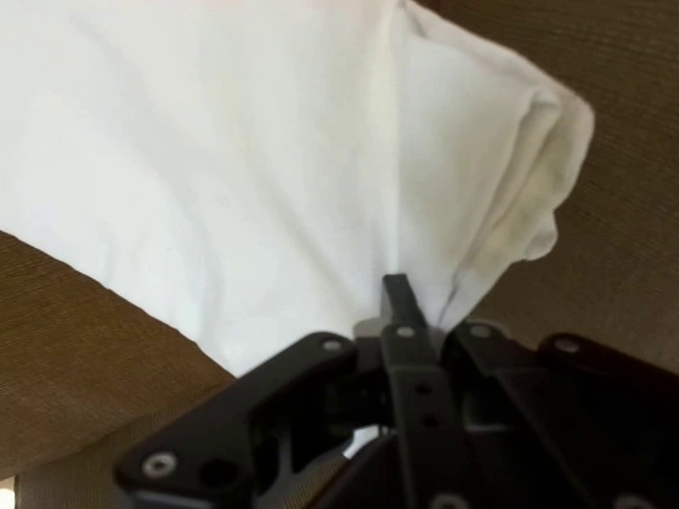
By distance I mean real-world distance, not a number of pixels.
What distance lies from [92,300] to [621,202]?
1.278ft

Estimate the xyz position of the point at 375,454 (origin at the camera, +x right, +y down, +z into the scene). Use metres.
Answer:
(0.006, 0.034, 0.090)

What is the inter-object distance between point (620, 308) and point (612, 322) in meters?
0.015

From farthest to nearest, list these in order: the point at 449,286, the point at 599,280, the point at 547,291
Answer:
the point at 547,291 > the point at 599,280 > the point at 449,286

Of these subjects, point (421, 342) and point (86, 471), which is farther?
point (86, 471)

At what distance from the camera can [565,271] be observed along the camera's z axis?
353 millimetres

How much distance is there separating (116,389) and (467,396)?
1.574ft

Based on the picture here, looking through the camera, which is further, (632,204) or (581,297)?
(581,297)

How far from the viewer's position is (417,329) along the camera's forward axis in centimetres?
13.0

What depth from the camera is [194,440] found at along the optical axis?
0.290ft

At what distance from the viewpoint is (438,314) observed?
0.142 m

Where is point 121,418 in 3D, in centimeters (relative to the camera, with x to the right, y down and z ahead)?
(-23.6, 17.7, 55.1)

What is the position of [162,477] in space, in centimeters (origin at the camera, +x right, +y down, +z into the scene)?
(-2.8, 3.5, 8.0)

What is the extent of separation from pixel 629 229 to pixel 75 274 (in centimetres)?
38.4

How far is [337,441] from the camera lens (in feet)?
0.401

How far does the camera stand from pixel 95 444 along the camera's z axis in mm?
562

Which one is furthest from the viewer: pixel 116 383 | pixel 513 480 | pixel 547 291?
pixel 116 383

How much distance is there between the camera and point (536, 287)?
39.2cm

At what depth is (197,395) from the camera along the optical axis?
22.60 inches

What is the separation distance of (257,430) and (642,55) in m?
0.261

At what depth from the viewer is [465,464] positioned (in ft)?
0.252

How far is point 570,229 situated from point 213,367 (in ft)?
1.251
